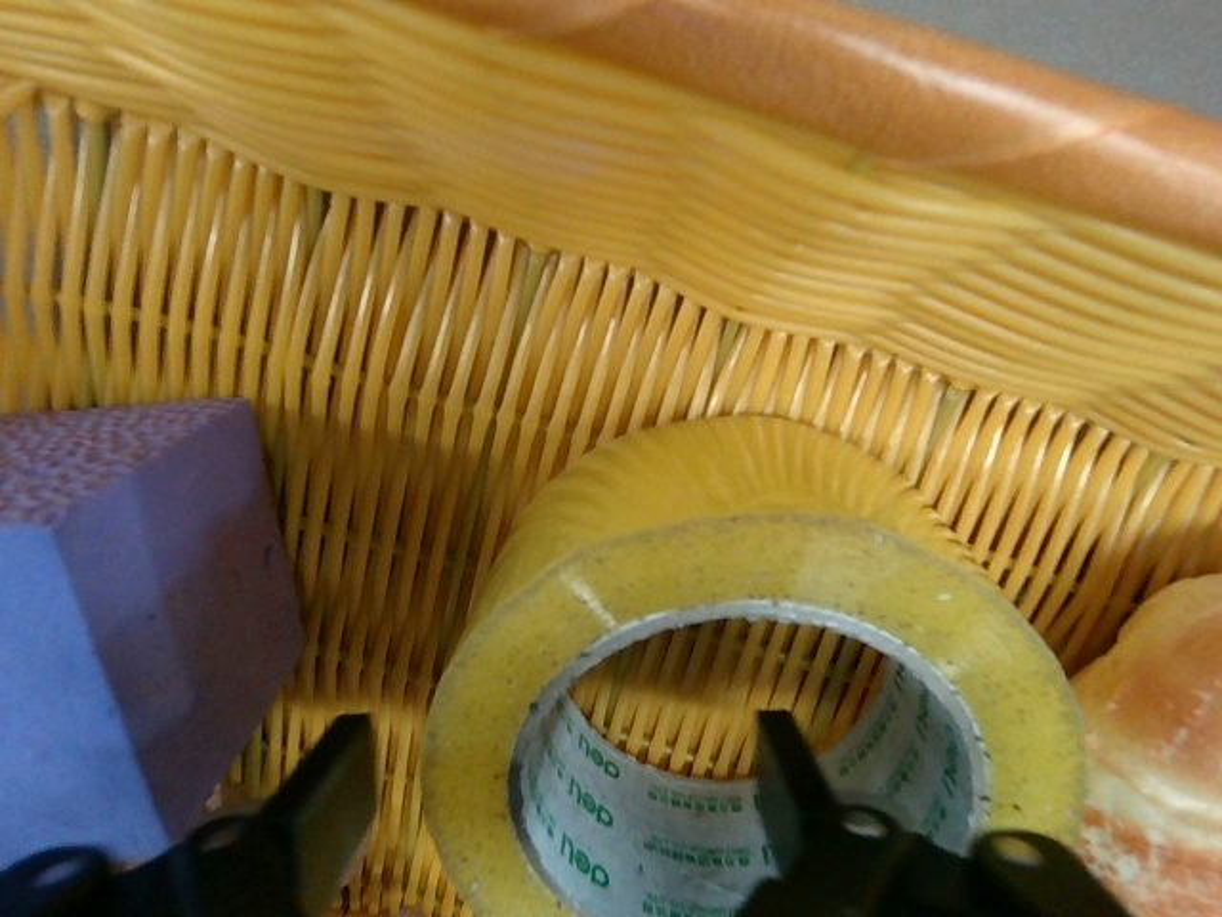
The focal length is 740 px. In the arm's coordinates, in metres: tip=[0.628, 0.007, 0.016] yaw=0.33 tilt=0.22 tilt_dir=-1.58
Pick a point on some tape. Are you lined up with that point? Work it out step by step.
Tape: pixel (736, 516)
Going straight down, the gripper lands at: (566, 730)
Error right in the picture: about 0.031 m
Error up in the picture: about 0.066 m
Picture right, in the arm's axes = (cos(yaw), sin(yaw)) = (cos(0.33), sin(0.33)) = (0.946, 0.324)
Picture up, in the arm's axes = (-sin(yaw), cos(yaw)) = (-0.324, 0.946)
Move = error right * picture right + error up * picture up = 0.031 * (0.946, 0.324) + 0.066 * (-0.324, 0.946) = (0.008, 0.072) m
Target = tip + move = (0.628, 0.007) + (0.008, 0.072) = (0.636, 0.079) m
Length of the move = sqrt(0.008^2 + 0.072^2) = 0.072 m
Lined up (within 0.02 m)? 0.072 >= 0.02, so no
